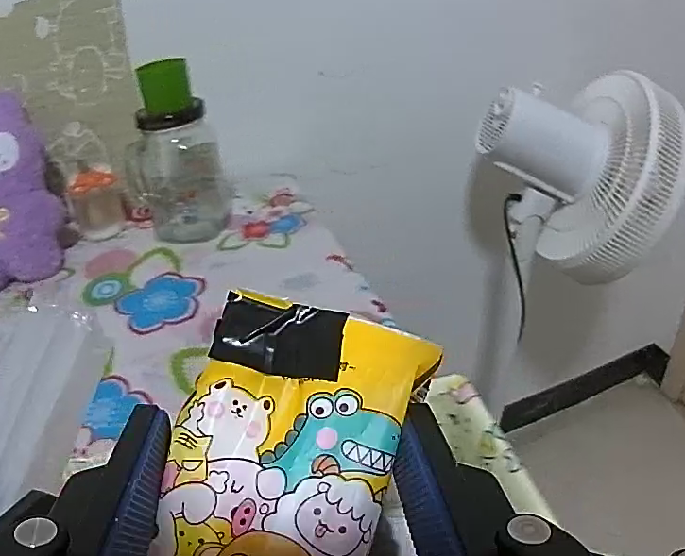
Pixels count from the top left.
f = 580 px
[request] Can you tell if point (287,384) is closer to the camera than the white floor fan at (589,183)? Yes or no?
[reply] Yes
[request] Report the depth value at the yellow cartoon-animal packet at (286,476).
[reply] Its depth is about 4.3 in.
[request] Which one is less deep in the scene, the pale yellow fabric basket at (485,447) or point (286,195)?
[reply] The closer one is the pale yellow fabric basket at (485,447).
[request] Please report the distance between the lens and point (102,137).
[reply] I'd estimate 25.7 in.
[request] What's the distance to point (666,294) from the camera position?
[reply] It's 47.4 in away.
[request] depth of point (414,472)
[reply] About 4.1 in.
[request] what depth is point (230,235) at
[reply] 24.0 in or so.
[request] Tell me the distance between the camera and point (153,172).
[reply] Roughly 22.2 in from the viewpoint.
